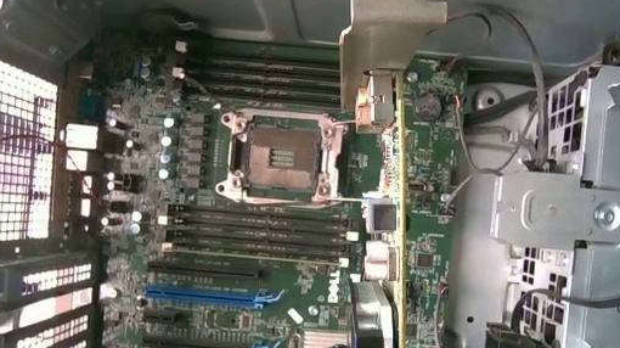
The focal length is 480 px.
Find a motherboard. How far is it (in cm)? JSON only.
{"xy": [247, 201], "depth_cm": 38.8}
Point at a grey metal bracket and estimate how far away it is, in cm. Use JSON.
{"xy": [544, 211], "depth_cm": 31.1}
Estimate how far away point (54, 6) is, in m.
0.294
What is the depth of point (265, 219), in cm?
38.7
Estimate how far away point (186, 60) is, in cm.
37.8
